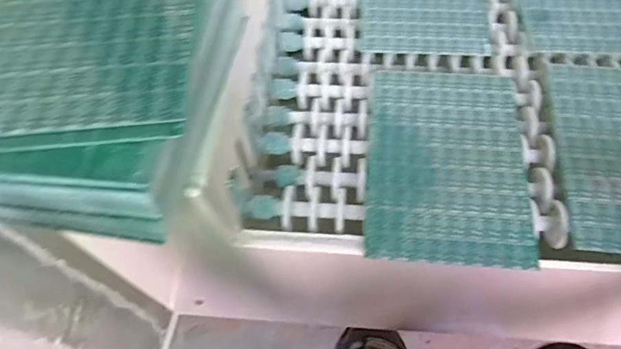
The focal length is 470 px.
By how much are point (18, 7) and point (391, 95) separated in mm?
313

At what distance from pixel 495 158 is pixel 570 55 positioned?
175mm

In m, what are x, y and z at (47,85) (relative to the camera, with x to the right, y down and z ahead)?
(-0.158, -0.055, 0.288)

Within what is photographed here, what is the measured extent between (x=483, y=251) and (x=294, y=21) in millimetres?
335

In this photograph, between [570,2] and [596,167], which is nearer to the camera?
[596,167]

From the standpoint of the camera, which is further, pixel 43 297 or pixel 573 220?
pixel 43 297

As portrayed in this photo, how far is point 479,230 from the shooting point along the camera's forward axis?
1.268ft

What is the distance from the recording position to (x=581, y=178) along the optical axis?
39.9 centimetres

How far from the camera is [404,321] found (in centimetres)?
70.0

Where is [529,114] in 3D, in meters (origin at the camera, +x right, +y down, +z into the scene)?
(0.220, -0.060, 0.449)

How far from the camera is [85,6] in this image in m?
0.322

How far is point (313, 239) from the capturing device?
16.18 inches

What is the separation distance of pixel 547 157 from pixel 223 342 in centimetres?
106.8

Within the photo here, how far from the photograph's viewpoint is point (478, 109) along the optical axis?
44.4 cm

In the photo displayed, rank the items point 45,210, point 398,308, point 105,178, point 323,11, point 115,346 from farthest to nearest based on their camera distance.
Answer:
point 115,346, point 398,308, point 323,11, point 45,210, point 105,178

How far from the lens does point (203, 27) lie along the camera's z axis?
0.317m

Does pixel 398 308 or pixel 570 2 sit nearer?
pixel 570 2

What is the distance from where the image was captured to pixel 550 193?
1.329 feet

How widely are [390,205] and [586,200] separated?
169 mm

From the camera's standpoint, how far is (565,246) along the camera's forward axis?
0.392 metres

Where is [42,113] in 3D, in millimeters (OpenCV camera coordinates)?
(-155, -36, 279)

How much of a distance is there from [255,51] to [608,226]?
13.78 inches

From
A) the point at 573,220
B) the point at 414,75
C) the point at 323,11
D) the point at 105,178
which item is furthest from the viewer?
the point at 323,11
